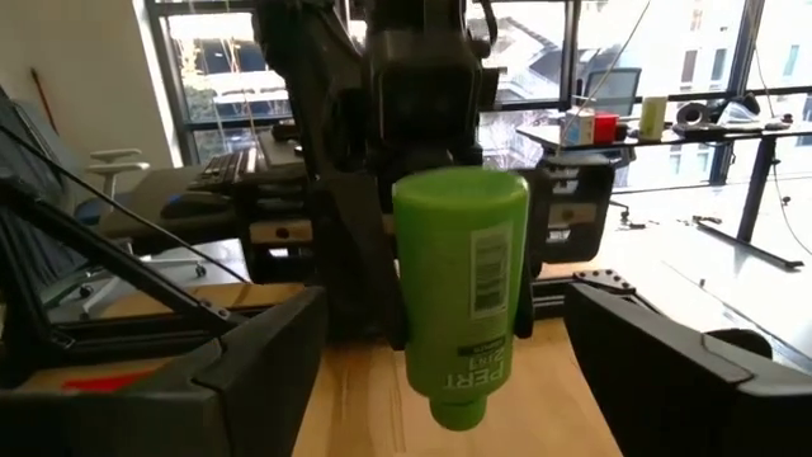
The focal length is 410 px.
Query: gripper aperture needed for the green bottle near (x=461, y=205) (centimetres)? Round it.
Result: About 3 cm.
Query: Need depth of the green bottle near (x=461, y=205) from the camera. (in centimetres) Round it.
Result: About 10 cm.
